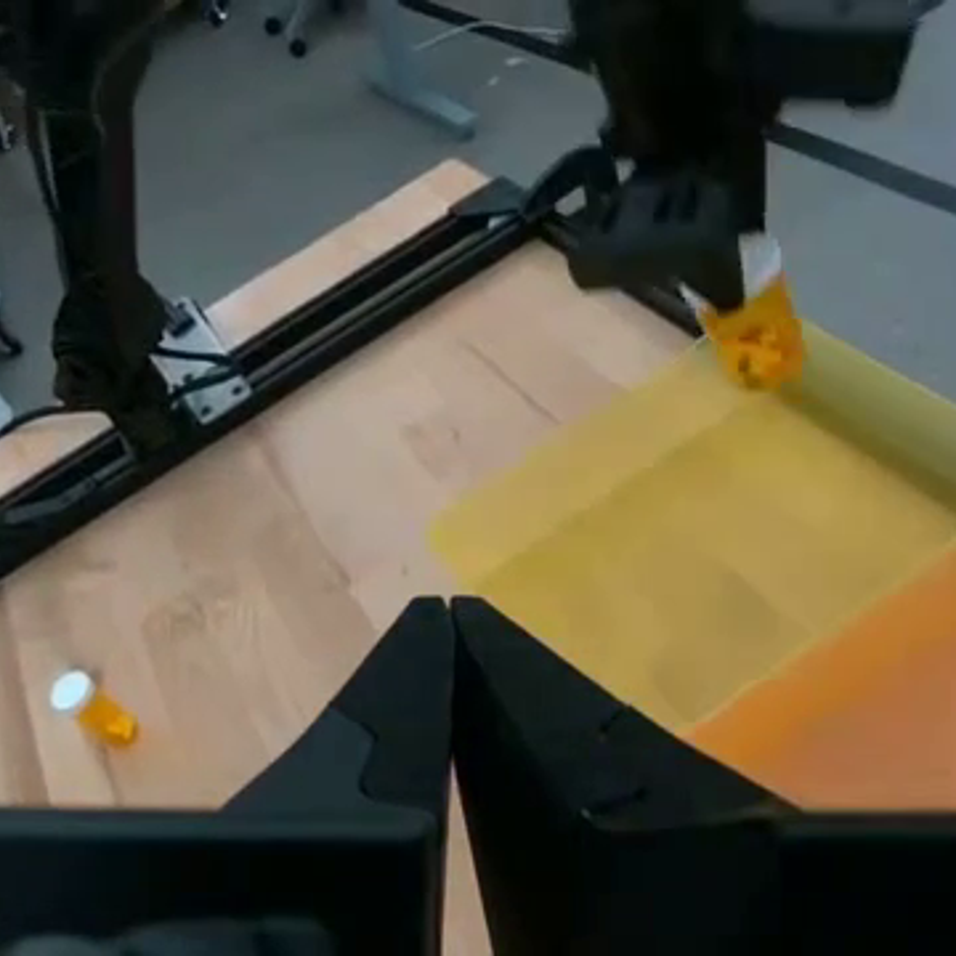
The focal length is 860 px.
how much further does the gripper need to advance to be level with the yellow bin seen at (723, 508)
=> 37.5 centimetres in the pointing direction.
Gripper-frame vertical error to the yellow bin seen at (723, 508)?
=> Shift 13.7 centimetres down.
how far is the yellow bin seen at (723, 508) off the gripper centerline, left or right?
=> Close to 20.5 centimetres right.
